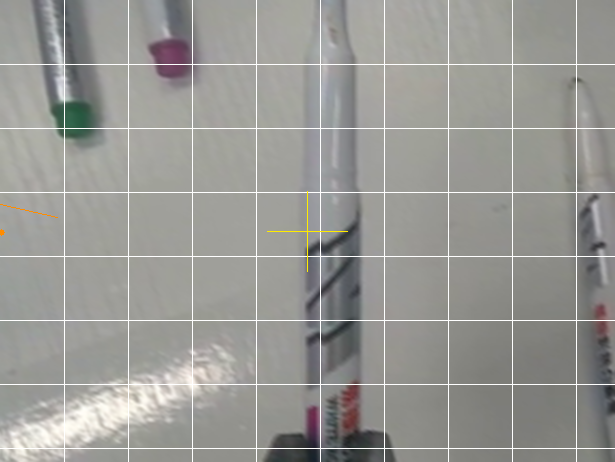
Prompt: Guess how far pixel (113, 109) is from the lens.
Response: Pixel (113, 109) sits about 24 centimetres away.

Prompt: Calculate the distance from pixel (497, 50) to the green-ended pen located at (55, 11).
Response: Around 12 centimetres, point to point.

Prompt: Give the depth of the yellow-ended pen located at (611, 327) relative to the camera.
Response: Estimated at 22 centimetres.

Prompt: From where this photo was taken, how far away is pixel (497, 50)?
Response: The depth is 24 centimetres.

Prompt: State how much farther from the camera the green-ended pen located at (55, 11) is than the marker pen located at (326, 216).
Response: Roughly 11 centimetres.

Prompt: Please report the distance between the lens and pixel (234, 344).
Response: Depth: 23 centimetres.

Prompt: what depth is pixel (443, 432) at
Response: It's roughly 22 centimetres from the lens.

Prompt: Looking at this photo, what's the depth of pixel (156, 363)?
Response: Pixel (156, 363) sits about 23 centimetres away.

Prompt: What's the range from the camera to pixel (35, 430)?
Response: Somewhere near 24 centimetres.

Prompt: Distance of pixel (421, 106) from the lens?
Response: The camera is 24 centimetres from pixel (421, 106).

